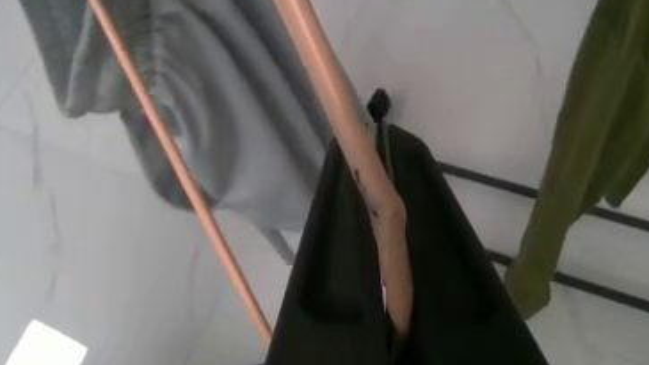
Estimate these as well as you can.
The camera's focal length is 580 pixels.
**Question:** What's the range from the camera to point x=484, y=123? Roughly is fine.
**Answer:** 119 centimetres or so.

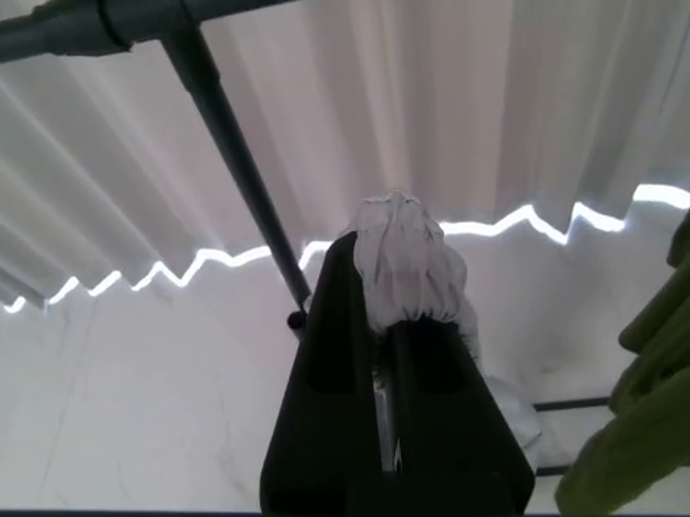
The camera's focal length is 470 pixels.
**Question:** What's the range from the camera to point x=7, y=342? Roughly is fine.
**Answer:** 154 centimetres or so.

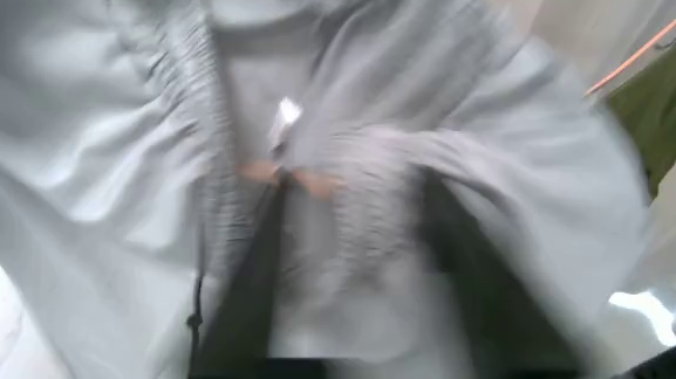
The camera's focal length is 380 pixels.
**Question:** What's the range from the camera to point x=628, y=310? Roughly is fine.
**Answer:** 127 centimetres or so.

